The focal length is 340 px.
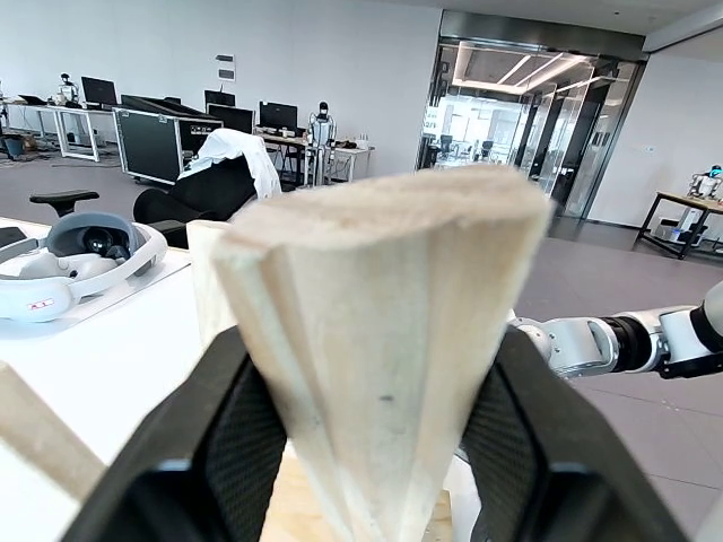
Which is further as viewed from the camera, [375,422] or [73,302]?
[73,302]

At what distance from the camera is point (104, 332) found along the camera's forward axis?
0.50 metres

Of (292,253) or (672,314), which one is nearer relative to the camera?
(292,253)

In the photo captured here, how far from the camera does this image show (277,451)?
0.249 feet

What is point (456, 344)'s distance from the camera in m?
0.06

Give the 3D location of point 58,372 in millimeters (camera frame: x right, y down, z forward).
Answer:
(-380, 93, 417)

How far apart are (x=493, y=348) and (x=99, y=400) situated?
473mm

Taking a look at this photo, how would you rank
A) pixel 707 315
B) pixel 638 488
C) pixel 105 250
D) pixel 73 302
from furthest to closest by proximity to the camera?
pixel 105 250
pixel 73 302
pixel 707 315
pixel 638 488

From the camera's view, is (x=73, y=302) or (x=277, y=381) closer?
(x=277, y=381)

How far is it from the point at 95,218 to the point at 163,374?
39.9cm

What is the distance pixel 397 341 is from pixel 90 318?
0.63 metres

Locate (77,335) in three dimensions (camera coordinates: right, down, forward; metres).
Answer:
(-0.409, 0.056, 0.481)

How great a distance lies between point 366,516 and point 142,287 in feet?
2.21

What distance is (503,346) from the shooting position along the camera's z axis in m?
0.07

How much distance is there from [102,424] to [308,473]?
0.39 meters

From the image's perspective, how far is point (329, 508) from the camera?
0.320 ft

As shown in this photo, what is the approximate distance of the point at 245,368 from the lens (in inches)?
2.56

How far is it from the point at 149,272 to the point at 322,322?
75.2cm

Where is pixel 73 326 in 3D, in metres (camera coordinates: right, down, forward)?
(-0.430, 0.045, 0.499)

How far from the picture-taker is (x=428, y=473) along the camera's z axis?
0.08m

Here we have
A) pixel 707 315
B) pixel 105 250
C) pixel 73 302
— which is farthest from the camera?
pixel 105 250

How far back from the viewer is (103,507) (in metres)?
0.05

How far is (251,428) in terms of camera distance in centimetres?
6.3
